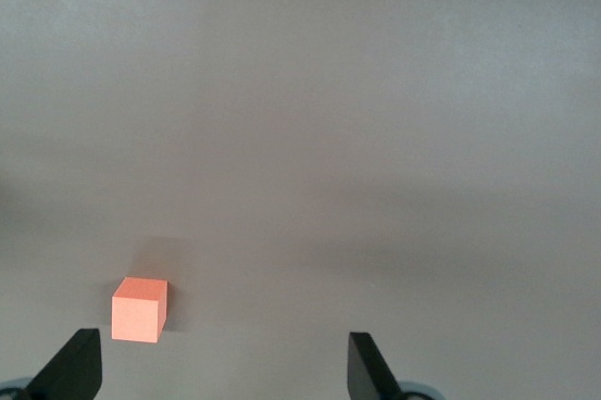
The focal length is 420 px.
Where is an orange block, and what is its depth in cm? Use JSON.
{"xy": [138, 314], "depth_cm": 54.6}
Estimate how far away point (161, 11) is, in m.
0.508
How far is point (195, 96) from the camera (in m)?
0.533
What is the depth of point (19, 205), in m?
0.569
